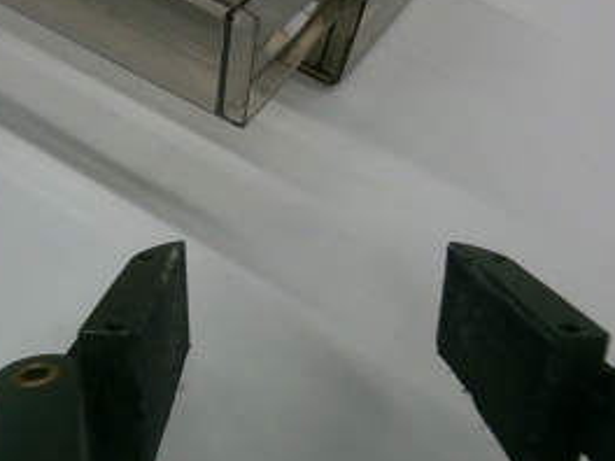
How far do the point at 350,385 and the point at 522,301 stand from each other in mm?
57

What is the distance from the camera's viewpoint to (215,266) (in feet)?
0.44

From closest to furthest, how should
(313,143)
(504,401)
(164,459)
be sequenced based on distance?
1. (504,401)
2. (164,459)
3. (313,143)

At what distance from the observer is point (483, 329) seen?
0.09 meters

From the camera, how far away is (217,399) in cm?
11.3

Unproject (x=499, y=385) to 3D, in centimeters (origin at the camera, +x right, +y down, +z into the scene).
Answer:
(3.0, 2.5, 8.1)

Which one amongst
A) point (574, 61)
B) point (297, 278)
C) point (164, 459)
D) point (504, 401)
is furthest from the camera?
point (574, 61)

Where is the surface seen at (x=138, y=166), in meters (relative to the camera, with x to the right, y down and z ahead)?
(-0.051, -0.019, 0.149)

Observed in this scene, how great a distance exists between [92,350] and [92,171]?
93 mm

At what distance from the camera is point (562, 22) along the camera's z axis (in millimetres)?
277

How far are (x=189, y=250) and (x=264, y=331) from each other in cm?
3.1

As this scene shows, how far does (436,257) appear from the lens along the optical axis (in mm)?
156

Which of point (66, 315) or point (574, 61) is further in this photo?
point (574, 61)

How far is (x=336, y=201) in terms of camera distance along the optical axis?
160 millimetres

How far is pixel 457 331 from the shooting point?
0.307 feet

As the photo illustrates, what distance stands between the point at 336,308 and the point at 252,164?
0.180ft

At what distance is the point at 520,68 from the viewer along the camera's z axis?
23.7cm

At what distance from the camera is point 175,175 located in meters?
0.15

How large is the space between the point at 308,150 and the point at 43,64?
94 millimetres

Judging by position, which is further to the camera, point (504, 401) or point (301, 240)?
point (301, 240)

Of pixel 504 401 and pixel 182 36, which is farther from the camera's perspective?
pixel 182 36

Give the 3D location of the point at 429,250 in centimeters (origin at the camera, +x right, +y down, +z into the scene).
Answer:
(3.7, 0.6, 15.7)
